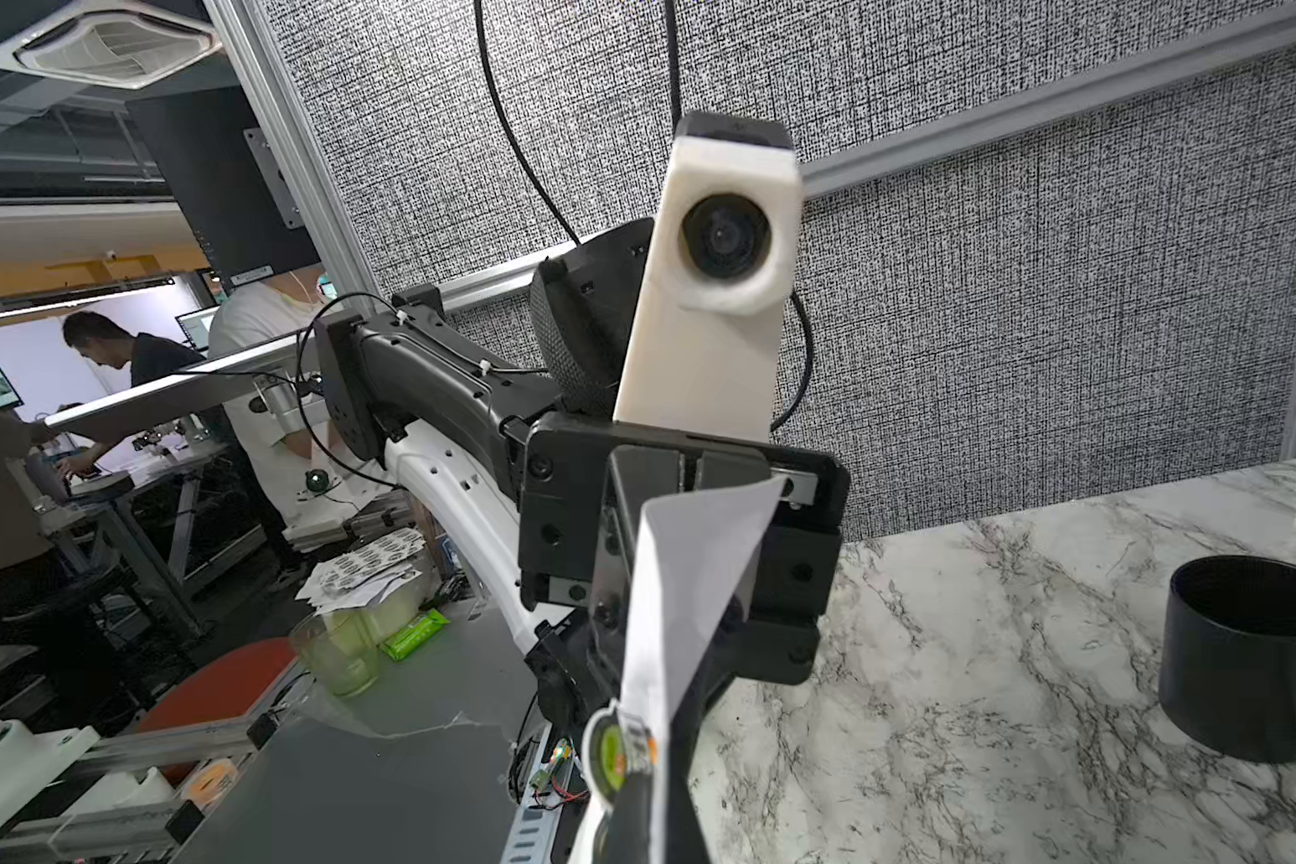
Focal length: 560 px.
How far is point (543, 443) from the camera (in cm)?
17.1
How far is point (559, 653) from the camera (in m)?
0.431
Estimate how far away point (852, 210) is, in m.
0.631
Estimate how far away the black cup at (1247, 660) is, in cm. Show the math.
Physical span ≈ 12.7 cm
Opposite edges: (1227, 754), (1270, 559)
Apparent span = √((1270 − 1227)² + (754 − 559)²) = 200 px
Distance = focal length × physical span ÷ apparent span = 560 × 12.7 ÷ 200 = 35.6 cm
